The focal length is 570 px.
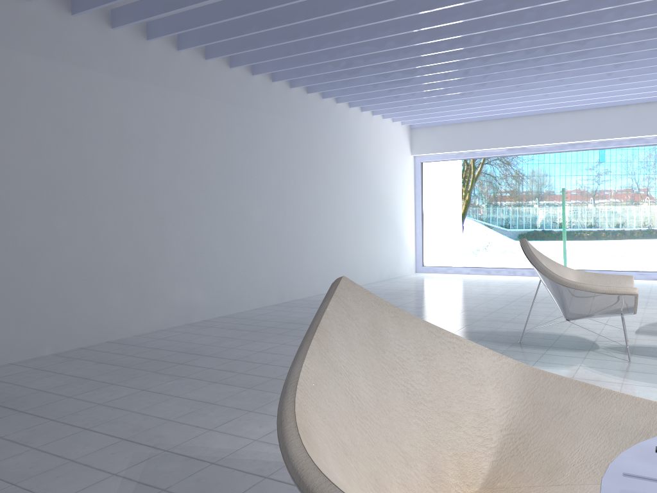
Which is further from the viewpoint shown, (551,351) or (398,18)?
(398,18)

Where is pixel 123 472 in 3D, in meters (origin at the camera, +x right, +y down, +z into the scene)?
(-0.75, 0.83, 2.08)

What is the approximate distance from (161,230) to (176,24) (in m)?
1.70

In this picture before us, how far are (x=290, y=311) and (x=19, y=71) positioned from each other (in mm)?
3195

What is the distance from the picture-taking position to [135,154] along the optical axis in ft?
15.4

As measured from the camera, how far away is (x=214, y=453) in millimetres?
2239

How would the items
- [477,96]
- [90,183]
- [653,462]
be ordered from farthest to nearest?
[477,96]
[90,183]
[653,462]

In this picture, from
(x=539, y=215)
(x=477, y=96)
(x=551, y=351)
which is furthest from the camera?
(x=539, y=215)

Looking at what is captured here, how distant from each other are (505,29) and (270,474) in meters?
4.35

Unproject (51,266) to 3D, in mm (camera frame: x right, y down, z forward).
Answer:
(-1977, 139, 4053)

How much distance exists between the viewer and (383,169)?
8.71 meters

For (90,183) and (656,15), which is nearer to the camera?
(90,183)

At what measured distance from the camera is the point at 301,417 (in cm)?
110

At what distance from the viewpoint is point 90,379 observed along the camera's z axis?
3369 millimetres

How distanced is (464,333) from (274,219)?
266cm

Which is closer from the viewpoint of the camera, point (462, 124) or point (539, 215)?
point (462, 124)

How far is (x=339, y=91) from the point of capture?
23.1 feet

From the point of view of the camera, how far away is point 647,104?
7788 mm

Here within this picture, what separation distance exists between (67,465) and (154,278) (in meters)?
2.82

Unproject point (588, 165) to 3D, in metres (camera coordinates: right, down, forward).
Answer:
(4.48, -1.40, 9.83)

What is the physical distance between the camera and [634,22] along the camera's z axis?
476 centimetres

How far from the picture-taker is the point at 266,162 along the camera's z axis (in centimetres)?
619

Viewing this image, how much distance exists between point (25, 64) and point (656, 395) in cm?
434
